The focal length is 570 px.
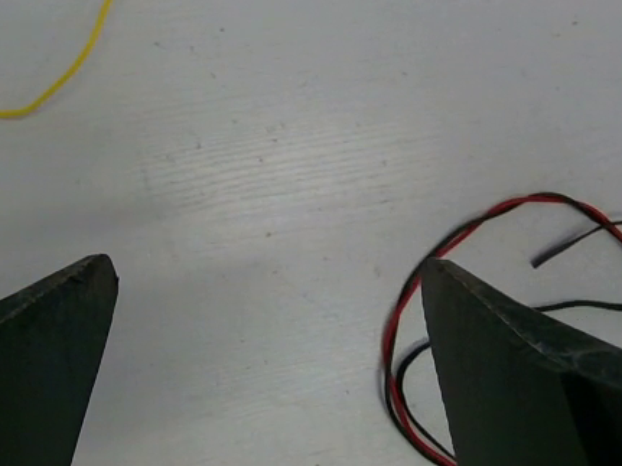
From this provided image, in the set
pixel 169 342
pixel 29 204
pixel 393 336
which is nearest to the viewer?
pixel 29 204

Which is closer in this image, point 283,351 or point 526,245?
point 283,351

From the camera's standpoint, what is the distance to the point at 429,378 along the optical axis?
1.152 ft

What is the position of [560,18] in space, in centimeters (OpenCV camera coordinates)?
(16.3, -14.0, 36.8)

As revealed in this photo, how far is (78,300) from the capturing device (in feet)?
0.415

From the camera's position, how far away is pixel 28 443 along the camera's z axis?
0.342 ft

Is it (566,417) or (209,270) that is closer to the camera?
(566,417)

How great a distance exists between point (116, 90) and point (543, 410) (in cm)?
27.7

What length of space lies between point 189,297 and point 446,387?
20.7cm

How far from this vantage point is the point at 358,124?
335 millimetres

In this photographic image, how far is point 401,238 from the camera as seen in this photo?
13.54 inches

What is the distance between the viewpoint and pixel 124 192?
0.993ft

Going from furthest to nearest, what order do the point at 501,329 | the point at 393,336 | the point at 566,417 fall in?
the point at 393,336 → the point at 501,329 → the point at 566,417

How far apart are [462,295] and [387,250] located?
22.4 centimetres

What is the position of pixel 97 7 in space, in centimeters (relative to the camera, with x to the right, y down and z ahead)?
(-11.6, -12.2, 29.5)

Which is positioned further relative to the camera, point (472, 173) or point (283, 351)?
point (472, 173)

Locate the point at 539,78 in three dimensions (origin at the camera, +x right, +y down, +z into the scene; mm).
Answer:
(146, -99, 364)

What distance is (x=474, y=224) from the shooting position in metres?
0.354

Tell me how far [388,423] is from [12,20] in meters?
0.309

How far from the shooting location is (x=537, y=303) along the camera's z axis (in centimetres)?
36.9

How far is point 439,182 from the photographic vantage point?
0.349 m

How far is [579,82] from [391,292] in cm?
18.7

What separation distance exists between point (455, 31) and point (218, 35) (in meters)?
0.147
